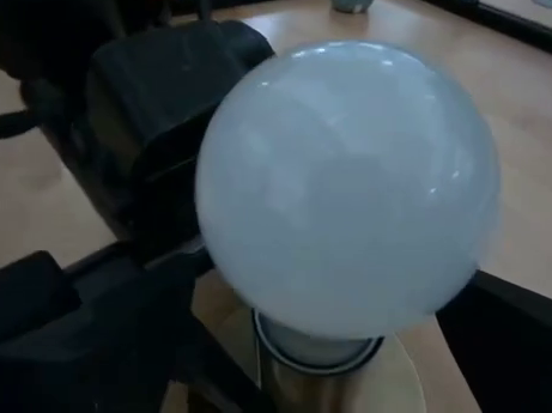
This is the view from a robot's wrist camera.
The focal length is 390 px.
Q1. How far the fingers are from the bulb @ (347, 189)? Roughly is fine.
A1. 2 in

